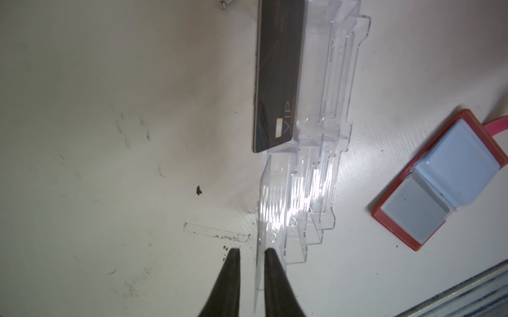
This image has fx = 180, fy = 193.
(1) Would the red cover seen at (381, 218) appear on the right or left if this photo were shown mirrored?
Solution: left
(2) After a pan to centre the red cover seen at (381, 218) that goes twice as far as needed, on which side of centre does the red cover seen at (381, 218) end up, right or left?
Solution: left
